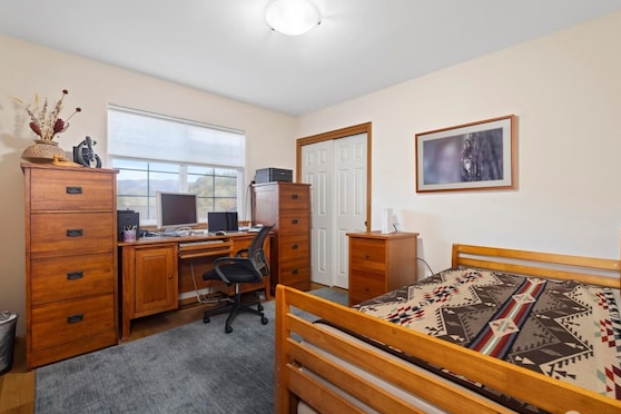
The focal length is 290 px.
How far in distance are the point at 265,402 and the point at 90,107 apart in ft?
9.48

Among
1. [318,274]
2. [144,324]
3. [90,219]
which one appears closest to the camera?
[90,219]

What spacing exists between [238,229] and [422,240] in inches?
82.2

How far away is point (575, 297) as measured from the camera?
1.70m

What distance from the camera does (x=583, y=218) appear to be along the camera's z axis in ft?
7.05

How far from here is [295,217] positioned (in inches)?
145

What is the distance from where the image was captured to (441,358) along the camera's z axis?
2.62ft

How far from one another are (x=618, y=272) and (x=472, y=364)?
212 cm

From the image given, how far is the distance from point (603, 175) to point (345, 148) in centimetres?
247

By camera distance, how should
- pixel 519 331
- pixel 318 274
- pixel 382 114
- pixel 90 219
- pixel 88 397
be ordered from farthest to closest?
pixel 318 274, pixel 382 114, pixel 90 219, pixel 88 397, pixel 519 331

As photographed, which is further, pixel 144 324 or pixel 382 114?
pixel 382 114

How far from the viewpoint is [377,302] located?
168 centimetres

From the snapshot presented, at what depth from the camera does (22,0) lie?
1.84 meters

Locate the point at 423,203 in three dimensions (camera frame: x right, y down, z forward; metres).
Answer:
(1.18, -0.05, 3.03)

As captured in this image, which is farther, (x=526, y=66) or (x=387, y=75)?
(x=387, y=75)

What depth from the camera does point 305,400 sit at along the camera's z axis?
1125 millimetres

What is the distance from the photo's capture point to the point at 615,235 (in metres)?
2.04

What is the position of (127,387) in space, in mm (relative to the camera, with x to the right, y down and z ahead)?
(-1125, 1108, 1792)

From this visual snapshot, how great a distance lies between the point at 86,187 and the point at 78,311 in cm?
92

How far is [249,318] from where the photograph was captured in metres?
2.83

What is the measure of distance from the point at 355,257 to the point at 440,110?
1.70m

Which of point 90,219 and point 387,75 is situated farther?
point 387,75

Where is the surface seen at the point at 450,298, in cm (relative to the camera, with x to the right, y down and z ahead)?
(81, 53, 169)
